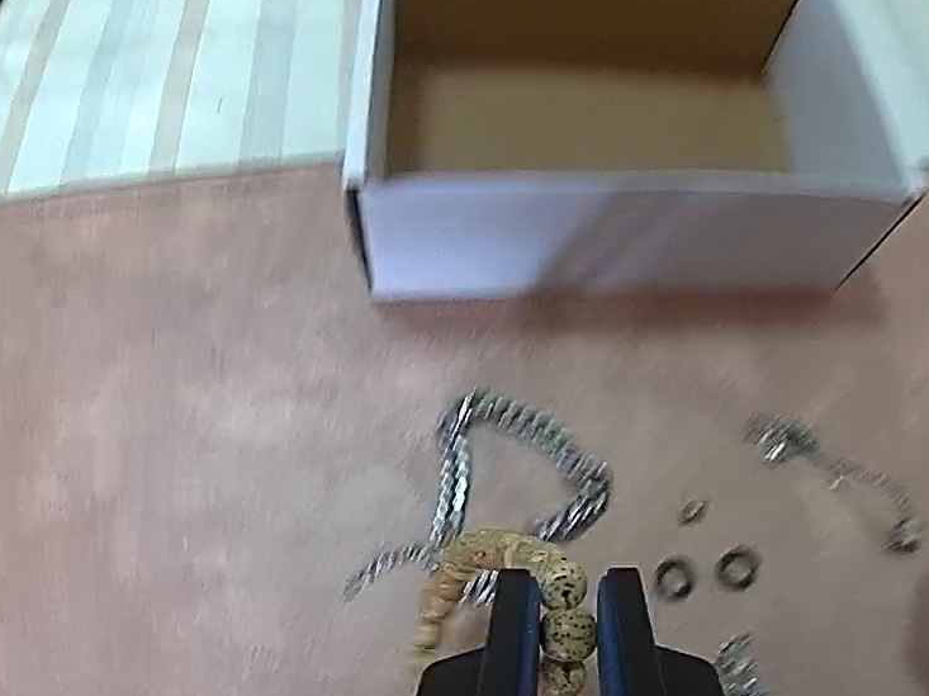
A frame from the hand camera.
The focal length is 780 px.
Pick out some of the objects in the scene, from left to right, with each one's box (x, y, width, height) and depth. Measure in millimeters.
silver chain necklace: [345, 388, 267, 214], 256 mm
silver ring: [654, 557, 42, 44], 248 mm
silver ring: [715, 546, 45, 45], 252 mm
silver chain necklace: [745, 416, 178, 137], 271 mm

